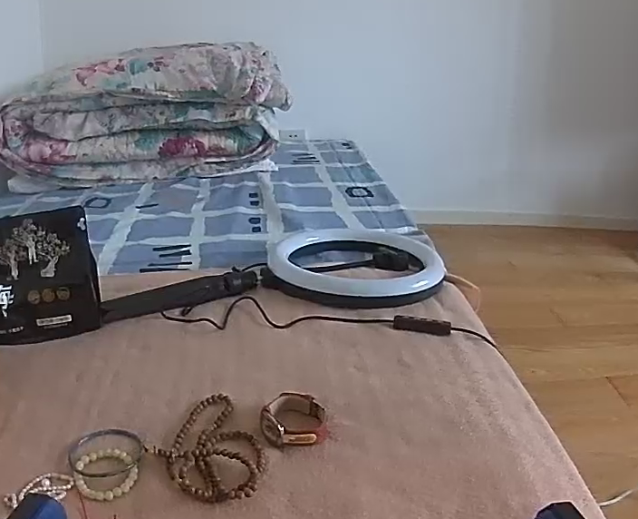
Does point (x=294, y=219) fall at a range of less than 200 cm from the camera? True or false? True.
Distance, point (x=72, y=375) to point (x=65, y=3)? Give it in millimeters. 1474 mm.
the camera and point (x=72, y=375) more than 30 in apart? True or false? False.
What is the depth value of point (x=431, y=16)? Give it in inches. 66.3 in.
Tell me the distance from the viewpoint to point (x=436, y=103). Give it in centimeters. 180.1 cm.
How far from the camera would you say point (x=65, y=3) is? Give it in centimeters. 152.9 cm.
